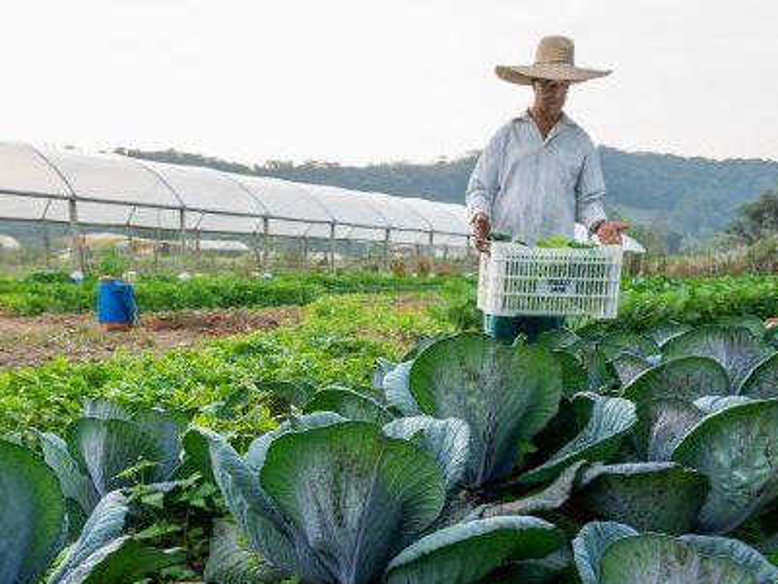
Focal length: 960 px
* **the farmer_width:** 0.5 m
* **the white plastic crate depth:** 3.3 m
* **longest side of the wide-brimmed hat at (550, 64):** 0.4 m
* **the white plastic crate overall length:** 0.5 m
